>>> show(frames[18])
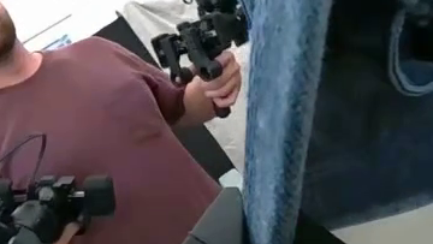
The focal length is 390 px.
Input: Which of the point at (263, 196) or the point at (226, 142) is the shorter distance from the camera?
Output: The point at (263, 196), it seems.
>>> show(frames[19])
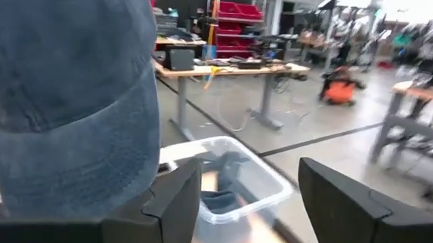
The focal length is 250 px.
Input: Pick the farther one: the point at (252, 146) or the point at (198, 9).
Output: It would be the point at (198, 9).
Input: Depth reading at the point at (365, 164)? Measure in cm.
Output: Approximately 252.1 cm.
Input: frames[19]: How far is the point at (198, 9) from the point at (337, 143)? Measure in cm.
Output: Straight line: 400.0 cm.
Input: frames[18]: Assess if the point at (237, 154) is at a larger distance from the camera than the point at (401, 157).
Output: Yes.
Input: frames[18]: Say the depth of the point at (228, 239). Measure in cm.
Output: The point at (228, 239) sits about 7.2 cm away.
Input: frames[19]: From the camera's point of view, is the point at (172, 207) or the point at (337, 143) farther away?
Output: The point at (337, 143) is deeper.
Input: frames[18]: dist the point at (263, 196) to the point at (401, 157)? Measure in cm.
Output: That's roughly 9.5 cm.
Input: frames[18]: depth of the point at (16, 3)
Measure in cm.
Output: I'd say 252.7 cm.
